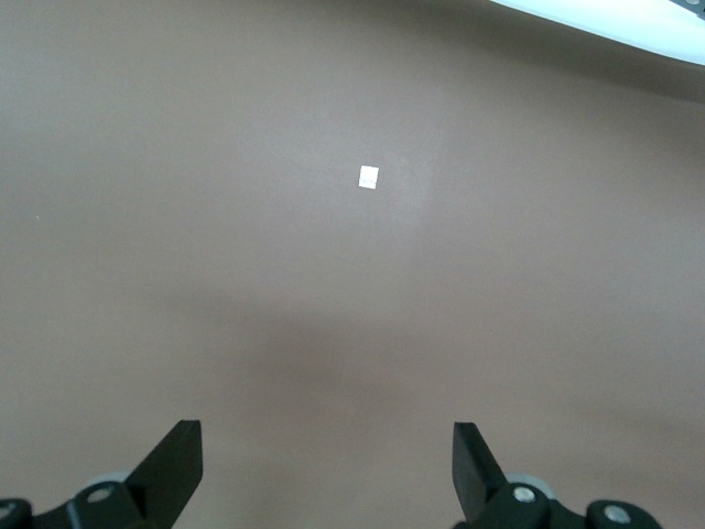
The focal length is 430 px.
Compute the norm of the vector from the surface at (291, 42) to the surface at (448, 23). I need it in centimeters. 21.8cm.
Tell me the distance from the camera to the surface at (291, 42). I need it in centimeters. 58.1cm.
Depth reading at the surface at (586, 246)? I need it in centimeters. 63.0cm.
How far would I have to move to get from the surface at (533, 218) to the surface at (586, 246) in a straight line? I need it in centimeters. 9.2cm.
Check whether the distance from the camera to the surface at (448, 23) is below 90cm. Write 1 for yes and 0 for no. 1
